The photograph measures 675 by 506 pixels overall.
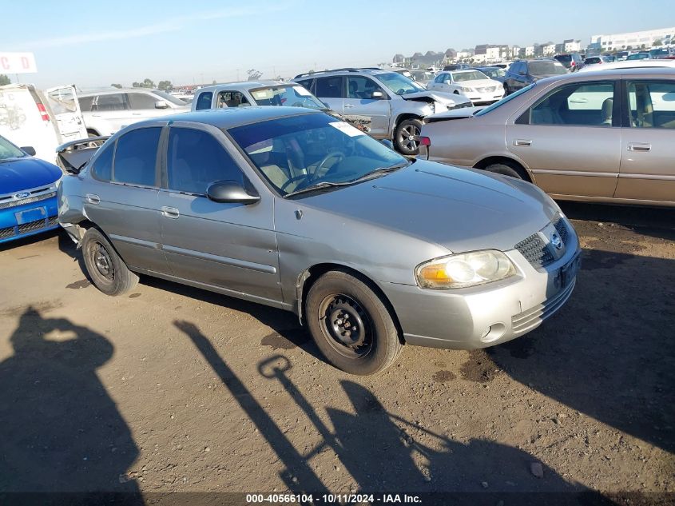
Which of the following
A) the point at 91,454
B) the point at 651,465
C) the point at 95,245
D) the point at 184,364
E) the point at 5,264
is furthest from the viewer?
the point at 5,264

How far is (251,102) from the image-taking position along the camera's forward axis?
9805mm

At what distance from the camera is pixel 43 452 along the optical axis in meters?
3.10

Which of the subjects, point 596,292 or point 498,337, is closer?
point 498,337

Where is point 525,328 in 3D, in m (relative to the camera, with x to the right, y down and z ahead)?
(1.13, 0.46, 3.21)

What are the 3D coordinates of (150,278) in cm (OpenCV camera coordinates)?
(-198, 27, 566)

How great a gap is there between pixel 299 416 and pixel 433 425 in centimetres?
79

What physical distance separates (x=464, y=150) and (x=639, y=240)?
2041mm

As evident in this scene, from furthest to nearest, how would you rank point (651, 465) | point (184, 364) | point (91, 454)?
point (184, 364) → point (91, 454) → point (651, 465)

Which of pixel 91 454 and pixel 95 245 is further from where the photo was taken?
pixel 95 245

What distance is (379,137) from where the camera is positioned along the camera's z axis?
11.4 metres

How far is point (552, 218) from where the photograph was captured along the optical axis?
371cm

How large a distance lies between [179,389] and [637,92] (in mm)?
5112

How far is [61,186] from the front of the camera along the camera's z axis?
550 centimetres

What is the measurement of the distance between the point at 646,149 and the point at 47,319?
5.86 m

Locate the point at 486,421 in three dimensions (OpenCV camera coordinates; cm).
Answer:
(84, 95, 301)

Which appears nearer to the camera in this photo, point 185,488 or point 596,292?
point 185,488

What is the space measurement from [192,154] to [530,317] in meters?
2.77

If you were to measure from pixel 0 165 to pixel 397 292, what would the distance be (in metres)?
6.42

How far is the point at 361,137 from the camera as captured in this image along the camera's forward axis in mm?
4633

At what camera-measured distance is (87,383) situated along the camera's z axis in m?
3.78

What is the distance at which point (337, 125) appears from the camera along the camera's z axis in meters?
4.60

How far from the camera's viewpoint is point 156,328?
4535mm
